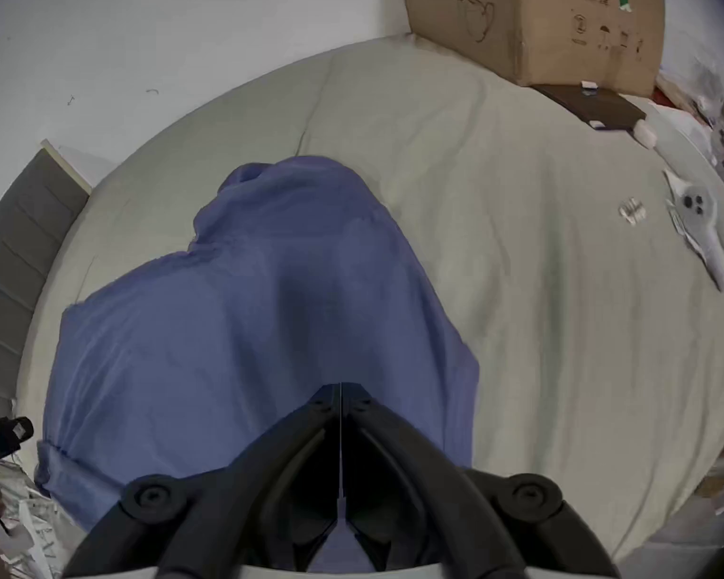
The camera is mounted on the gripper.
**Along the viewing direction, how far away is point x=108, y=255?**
0.358 meters

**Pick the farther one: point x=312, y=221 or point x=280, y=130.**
point x=280, y=130

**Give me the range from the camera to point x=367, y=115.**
0.342 meters

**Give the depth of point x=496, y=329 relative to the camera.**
0.177 meters

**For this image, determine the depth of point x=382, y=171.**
0.274 meters

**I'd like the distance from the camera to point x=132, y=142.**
0.694 meters

